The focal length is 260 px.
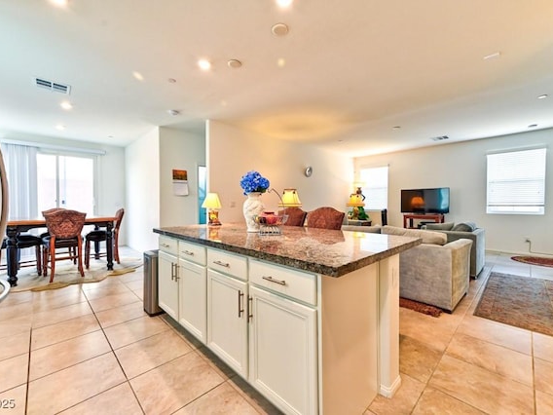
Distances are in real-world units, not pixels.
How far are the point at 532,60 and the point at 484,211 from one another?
14.1 ft

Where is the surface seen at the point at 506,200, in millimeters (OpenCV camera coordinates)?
(5118, -163, 5805)

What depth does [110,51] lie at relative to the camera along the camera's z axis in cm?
242

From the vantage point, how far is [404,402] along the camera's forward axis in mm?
1509

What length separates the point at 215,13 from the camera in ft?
6.47

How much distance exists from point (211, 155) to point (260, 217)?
2870 millimetres

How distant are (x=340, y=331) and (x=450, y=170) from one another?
684 cm

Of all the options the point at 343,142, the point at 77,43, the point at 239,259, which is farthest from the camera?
the point at 343,142

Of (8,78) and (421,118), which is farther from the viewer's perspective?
(421,118)

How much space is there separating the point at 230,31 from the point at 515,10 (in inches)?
88.1

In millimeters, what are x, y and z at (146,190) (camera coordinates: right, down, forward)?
(-2851, -373, 5515)

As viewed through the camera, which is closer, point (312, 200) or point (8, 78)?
point (8, 78)

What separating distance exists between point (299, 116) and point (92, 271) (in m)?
4.30

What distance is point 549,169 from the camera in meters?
5.34

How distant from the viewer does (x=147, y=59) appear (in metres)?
2.58

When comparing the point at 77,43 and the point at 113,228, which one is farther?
the point at 113,228

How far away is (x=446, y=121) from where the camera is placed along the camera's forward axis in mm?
4732

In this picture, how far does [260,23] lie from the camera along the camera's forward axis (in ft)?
6.90

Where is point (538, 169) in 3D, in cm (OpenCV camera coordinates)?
(546, -78, 545)

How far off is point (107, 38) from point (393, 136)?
5.49 meters

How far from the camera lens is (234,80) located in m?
3.06

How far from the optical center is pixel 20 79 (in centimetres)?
296

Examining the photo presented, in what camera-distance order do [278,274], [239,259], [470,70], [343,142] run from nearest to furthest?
1. [278,274]
2. [239,259]
3. [470,70]
4. [343,142]
